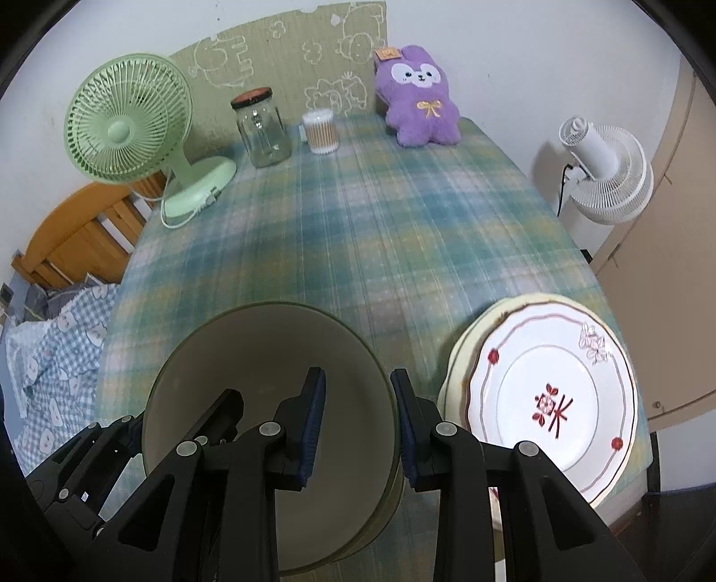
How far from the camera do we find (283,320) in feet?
0.41

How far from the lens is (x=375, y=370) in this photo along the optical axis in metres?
0.10

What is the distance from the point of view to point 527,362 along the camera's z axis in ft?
0.64

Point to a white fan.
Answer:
(600, 175)

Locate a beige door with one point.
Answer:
(671, 269)

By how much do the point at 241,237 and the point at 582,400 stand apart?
0.43 meters

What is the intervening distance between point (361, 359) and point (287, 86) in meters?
0.55

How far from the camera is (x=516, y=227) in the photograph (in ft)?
0.99

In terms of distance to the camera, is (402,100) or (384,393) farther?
(402,100)

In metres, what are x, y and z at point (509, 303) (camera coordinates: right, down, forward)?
(0.131, -0.003, 0.210)

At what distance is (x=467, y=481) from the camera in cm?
5.3

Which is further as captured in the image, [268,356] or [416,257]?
[416,257]

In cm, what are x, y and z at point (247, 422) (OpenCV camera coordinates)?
(-5.9, 6.3, 13.2)

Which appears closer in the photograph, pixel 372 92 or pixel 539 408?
pixel 539 408

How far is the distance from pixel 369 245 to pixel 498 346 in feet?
0.60

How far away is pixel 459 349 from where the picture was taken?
198 millimetres

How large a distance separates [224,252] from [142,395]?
0.21 metres

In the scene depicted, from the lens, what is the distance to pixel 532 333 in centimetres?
19.3

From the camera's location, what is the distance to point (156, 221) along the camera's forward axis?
0.41 metres
